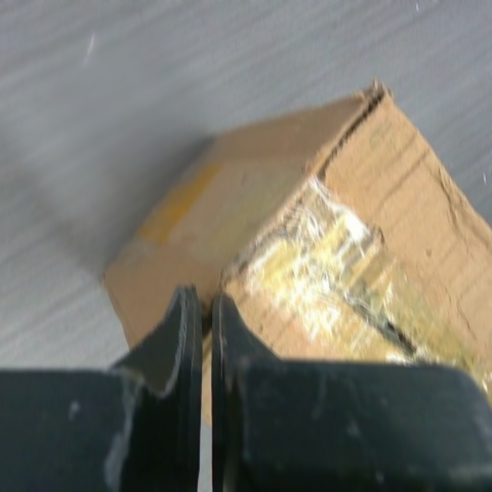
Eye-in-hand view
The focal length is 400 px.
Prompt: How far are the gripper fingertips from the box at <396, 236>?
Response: roughly 8.9 cm

